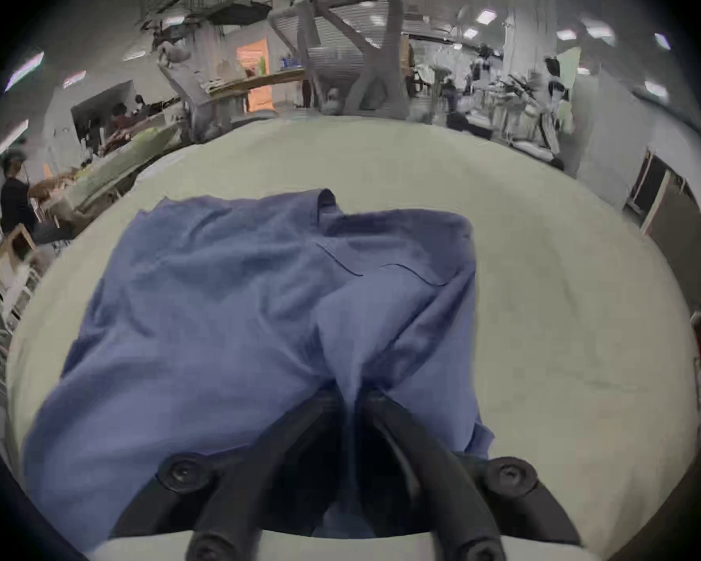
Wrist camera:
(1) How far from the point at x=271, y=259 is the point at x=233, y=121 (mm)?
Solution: 1255 millimeters.
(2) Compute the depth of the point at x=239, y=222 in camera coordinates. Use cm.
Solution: 19.9 centimeters.
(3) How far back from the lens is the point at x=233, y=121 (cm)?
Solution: 91.3 centimeters.
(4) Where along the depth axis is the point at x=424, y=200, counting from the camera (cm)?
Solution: 26.1 centimeters.
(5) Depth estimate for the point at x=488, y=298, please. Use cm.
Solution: 15.2 centimeters.
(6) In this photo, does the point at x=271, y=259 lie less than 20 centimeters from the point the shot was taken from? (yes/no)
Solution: Yes.
